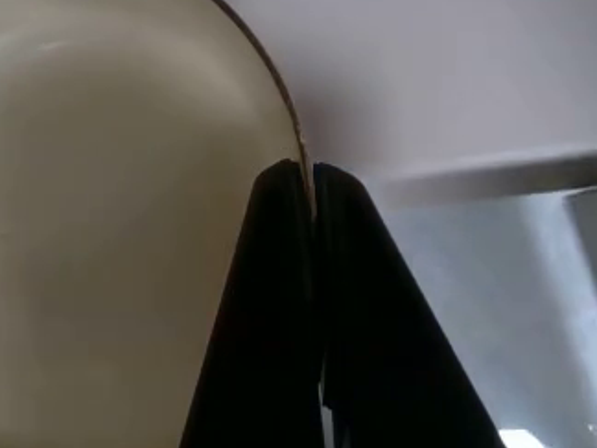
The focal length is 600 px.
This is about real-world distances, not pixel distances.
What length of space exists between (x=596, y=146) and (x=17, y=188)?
17.0cm

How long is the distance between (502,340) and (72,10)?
0.52 meters

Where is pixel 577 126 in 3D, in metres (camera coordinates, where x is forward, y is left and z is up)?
(0.185, -0.084, 0.030)

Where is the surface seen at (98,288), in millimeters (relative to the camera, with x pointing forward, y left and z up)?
(162, 55, -17)

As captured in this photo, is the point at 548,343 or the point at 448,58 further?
the point at 548,343

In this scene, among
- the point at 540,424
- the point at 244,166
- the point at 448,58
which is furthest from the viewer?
the point at 540,424

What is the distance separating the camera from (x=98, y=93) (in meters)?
0.16

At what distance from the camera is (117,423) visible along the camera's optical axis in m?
0.16

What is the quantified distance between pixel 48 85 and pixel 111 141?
24 millimetres

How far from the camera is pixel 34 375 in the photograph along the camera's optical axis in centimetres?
16.2

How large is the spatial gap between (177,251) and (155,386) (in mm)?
36

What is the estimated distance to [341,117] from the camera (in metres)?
0.20

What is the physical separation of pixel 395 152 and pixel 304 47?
46 millimetres

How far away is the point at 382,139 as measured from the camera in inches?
7.61

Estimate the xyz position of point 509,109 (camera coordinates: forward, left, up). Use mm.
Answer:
(188, -65, 36)

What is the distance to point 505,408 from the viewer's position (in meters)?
0.58

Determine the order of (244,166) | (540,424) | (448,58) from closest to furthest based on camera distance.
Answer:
(244,166) → (448,58) → (540,424)

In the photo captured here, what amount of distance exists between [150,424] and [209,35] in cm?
10.0

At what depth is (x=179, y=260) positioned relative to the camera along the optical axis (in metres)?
0.16

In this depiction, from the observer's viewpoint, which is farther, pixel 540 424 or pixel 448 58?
pixel 540 424

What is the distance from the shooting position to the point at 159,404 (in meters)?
0.16

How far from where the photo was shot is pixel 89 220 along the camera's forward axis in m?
0.16

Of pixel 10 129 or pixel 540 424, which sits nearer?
pixel 10 129
